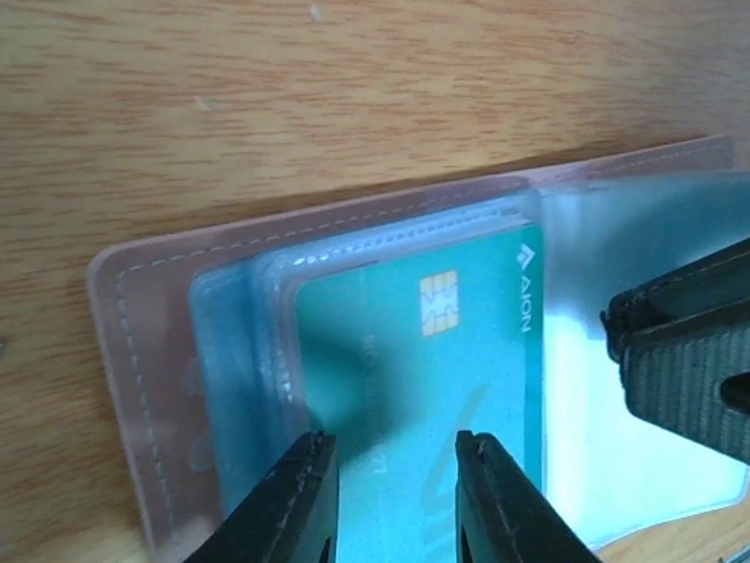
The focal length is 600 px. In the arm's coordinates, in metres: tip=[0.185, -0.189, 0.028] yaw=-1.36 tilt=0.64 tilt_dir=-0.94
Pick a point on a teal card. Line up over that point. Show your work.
Teal card: pixel (420, 347)
Where the gripper would land: (367, 441)
Offset right in the image ≈ 0.011 m
Offset up in the image ≈ 0.015 m
Image right, in the arm's axes = (cos(yaw), sin(yaw)) = (cos(-1.36), sin(-1.36)) = (0.209, -0.978)
Image up, in the arm's axes = (-sin(yaw), cos(yaw)) = (0.978, 0.209)
Move = offset right * image right + offset up * image up = 0.011 * (0.209, -0.978) + 0.015 * (0.978, 0.209) = (0.017, -0.008) m
New position = tip + move = (0.185, -0.189) + (0.017, -0.008) = (0.202, -0.197) m
Length of the move = sqrt(0.017^2 + (-0.008)^2) = 0.019 m
Lined up to begin with (within 0.02 m)? 0.019 < 0.02, so yes
